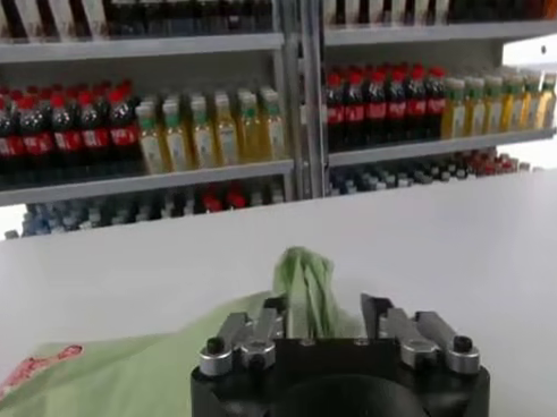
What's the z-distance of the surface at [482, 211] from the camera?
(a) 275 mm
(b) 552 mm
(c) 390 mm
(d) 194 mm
(b) 552 mm
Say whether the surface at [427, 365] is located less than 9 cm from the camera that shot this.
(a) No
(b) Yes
(a) No
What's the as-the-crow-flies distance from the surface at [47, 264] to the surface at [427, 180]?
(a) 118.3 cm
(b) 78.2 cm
(a) 118.3 cm
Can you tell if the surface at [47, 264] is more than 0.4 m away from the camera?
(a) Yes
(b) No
(a) Yes
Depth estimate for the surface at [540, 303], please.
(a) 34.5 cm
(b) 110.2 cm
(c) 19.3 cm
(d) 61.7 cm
(a) 34.5 cm
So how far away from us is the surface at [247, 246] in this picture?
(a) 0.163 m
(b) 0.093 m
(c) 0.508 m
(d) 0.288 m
(c) 0.508 m
